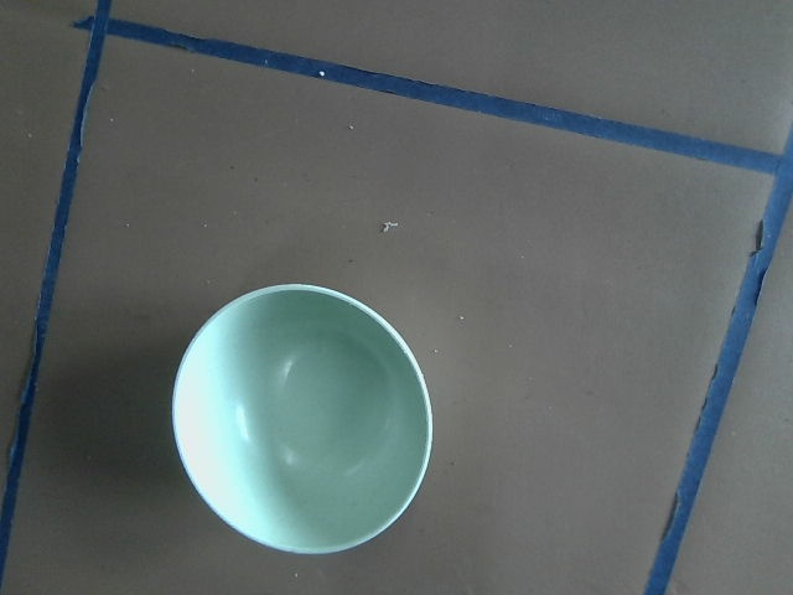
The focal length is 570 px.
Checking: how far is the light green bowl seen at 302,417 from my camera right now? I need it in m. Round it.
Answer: around 0.33 m
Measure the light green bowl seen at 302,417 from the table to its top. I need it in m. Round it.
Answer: around 0.05 m
